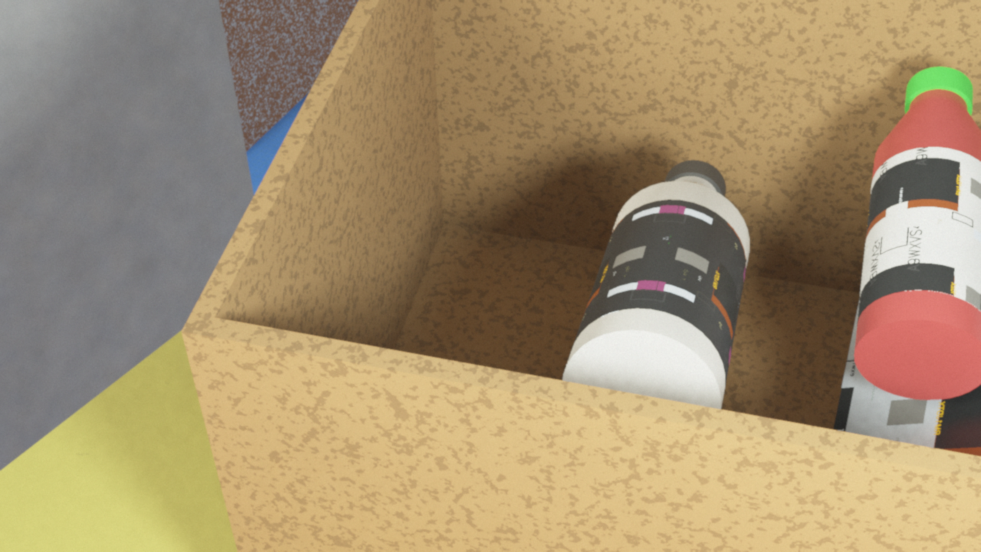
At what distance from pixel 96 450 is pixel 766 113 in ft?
1.291

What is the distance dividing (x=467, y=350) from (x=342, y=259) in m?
0.147

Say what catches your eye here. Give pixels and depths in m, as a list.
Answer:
- bottle (667, 293): 0.557 m

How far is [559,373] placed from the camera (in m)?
0.777

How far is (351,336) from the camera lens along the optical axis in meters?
0.699

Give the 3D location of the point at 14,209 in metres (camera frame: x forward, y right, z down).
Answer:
(1.078, -0.360, -0.050)

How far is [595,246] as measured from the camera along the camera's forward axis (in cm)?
84.2

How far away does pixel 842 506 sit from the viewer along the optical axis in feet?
1.602

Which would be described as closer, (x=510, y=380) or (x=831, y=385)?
(x=510, y=380)

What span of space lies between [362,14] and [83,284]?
623mm

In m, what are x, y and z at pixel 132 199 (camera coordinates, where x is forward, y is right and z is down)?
(1.203, -0.302, -0.064)

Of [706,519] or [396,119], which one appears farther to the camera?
[396,119]

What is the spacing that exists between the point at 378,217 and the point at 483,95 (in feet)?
0.366

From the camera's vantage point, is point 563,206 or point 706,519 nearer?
point 706,519

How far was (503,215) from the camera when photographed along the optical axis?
0.842 m

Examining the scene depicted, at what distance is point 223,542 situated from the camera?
708 millimetres

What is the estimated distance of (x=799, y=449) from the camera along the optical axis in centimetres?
47.3

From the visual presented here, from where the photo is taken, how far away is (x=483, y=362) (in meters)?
0.784
